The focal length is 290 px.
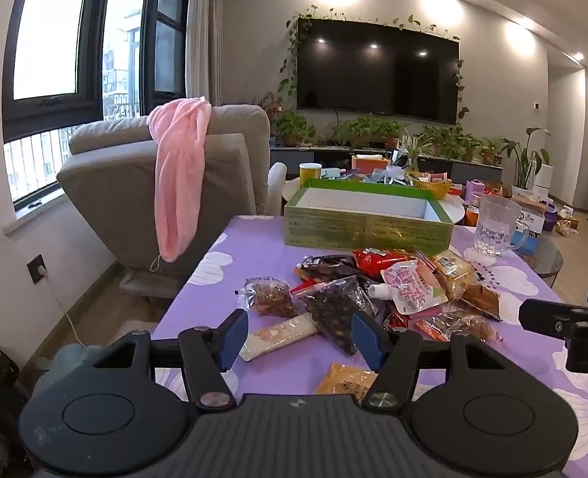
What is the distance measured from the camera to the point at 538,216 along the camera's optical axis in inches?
26.13

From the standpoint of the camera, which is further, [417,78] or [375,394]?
[417,78]

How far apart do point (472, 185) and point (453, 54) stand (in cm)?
133.6

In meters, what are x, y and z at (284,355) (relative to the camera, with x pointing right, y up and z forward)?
(-0.009, -0.112, 0.261)

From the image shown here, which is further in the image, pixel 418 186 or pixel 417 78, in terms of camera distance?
pixel 417 78

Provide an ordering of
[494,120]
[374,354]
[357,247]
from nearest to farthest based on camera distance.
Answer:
[374,354] < [357,247] < [494,120]

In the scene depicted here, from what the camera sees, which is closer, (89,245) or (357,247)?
(357,247)

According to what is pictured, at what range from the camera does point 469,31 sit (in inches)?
75.59

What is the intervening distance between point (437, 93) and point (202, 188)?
8.601 ft

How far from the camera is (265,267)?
41.1 centimetres

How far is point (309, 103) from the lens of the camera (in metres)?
2.40

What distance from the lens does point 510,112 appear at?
87.82 inches

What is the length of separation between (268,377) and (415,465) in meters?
0.22

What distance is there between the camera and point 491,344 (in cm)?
25.1

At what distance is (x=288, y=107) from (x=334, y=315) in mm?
2514

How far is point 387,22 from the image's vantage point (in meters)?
2.00

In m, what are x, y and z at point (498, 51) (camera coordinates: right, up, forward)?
(2.157, 2.036, 1.962)

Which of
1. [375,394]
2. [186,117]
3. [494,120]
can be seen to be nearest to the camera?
[375,394]

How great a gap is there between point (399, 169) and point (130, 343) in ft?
4.00

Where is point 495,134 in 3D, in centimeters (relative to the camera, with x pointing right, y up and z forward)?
(212.5, 113.1, 234.2)

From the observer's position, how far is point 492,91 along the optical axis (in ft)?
7.12

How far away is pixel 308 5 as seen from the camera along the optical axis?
199.0 cm

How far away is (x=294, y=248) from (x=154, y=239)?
1.661 ft
